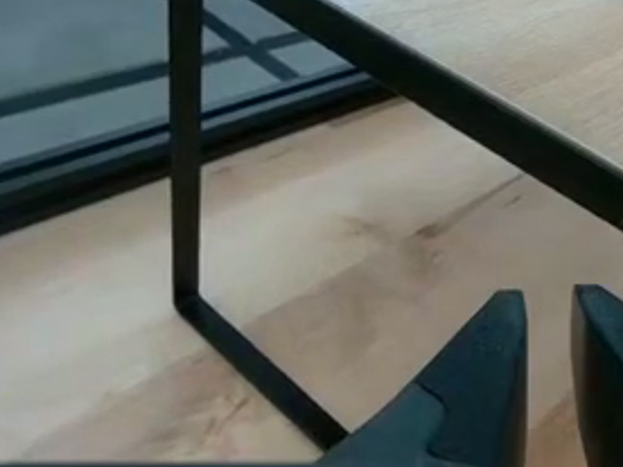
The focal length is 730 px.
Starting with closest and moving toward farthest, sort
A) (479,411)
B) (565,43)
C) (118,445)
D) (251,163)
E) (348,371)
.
(479,411), (565,43), (118,445), (348,371), (251,163)

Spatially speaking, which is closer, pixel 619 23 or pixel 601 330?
pixel 601 330

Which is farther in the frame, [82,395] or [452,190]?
[452,190]

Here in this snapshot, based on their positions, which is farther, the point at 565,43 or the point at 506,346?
the point at 565,43

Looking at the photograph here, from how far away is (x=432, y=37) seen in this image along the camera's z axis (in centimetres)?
16.4

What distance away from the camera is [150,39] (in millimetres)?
2159

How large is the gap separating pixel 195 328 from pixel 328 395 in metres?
0.057

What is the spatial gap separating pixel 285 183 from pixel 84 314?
11.4 centimetres

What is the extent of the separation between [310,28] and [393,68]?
0.028m

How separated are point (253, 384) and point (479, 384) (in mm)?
207

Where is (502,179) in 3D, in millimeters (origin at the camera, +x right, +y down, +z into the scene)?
(104, -29, 390)

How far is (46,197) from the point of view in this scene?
32.8 cm

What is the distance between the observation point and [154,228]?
33.1 cm

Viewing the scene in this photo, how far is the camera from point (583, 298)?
95 millimetres

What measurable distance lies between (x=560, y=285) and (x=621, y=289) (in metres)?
0.032

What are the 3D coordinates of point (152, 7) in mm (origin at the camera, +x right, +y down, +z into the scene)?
(-463, -681, 2317)

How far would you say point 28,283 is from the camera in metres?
0.302

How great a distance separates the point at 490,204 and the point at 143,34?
1.962m

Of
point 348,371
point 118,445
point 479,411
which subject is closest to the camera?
point 479,411

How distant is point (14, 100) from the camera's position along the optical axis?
1834 mm

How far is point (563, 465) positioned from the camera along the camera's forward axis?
0.840 feet

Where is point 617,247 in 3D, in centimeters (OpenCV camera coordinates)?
(15.6, 0.8, 35.4)

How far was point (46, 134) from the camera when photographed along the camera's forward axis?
1.757 metres
